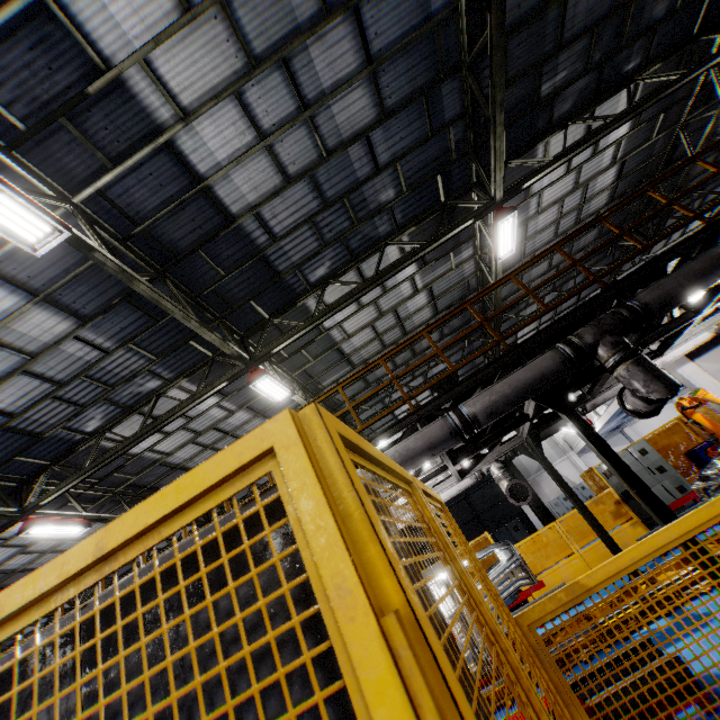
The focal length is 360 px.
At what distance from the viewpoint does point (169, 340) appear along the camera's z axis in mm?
9125

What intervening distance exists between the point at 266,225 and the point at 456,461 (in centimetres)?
664

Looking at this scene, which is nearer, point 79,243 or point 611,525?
point 79,243

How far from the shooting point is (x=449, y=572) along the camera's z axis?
1228mm

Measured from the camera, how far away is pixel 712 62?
28.8ft

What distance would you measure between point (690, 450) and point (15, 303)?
739 inches

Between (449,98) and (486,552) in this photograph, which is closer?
(486,552)

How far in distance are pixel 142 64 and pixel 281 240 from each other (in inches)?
147

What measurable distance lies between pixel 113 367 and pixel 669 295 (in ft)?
37.4

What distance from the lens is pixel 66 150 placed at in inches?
220

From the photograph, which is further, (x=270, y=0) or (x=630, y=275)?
(x=630, y=275)

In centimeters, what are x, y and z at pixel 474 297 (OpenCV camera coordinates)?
(223, -122, 704)

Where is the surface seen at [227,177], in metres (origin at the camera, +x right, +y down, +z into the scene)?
(-2.54, -3.51, 6.91)

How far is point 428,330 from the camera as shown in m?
7.07

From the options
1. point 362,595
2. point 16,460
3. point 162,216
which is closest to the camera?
point 362,595

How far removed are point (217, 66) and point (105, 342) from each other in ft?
20.4

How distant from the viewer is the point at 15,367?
7.82 m

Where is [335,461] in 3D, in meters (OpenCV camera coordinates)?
(-0.05, 0.20, 0.71)

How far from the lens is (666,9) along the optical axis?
27.8ft

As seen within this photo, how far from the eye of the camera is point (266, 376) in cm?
961

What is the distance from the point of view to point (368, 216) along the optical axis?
356 inches

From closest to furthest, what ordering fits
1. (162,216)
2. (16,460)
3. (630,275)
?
(630,275), (162,216), (16,460)

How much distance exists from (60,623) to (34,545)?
1754cm
